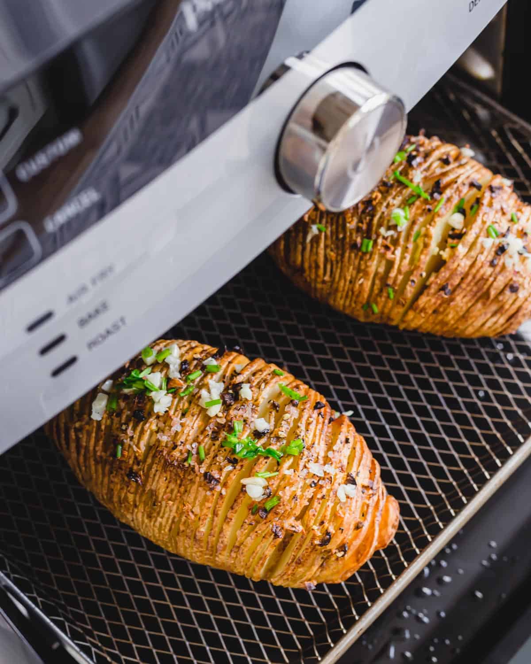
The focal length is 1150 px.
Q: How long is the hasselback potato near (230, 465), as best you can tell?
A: 0.129m.
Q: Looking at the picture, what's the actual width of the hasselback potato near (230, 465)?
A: 0.079m.
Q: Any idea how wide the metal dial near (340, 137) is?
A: 0.037m.
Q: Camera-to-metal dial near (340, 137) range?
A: 0.307m.
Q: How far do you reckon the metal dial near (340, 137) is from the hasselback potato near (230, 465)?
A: 0.157m.
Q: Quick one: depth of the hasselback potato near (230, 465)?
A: 0.422m.
